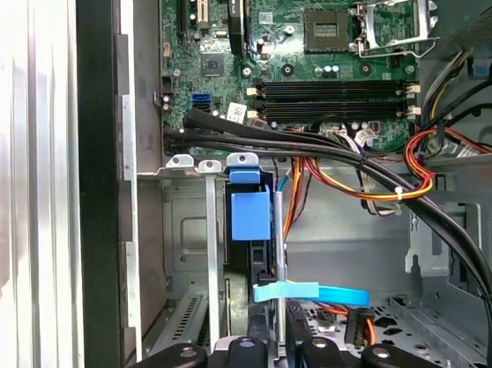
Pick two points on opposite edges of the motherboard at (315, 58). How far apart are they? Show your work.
Real size ~ 24.4 cm
Edges: (162, 57), (416, 59)
Size in pixels = sqrt((416 - 162)**2 + (59 - 57)**2) = 254 px
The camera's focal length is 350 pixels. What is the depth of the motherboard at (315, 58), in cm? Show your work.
Distance from the camera = focal length * real size / size in pixels = 350 * 24.4 / 254 = 33.6 cm
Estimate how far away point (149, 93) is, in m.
0.295
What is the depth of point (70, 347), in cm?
34.6
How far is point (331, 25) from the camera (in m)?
0.333
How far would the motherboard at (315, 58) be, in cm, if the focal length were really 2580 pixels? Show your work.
Distance from the camera = focal length * real size / size in pixels = 2580 * 24.4 / 254 = 247.8 cm
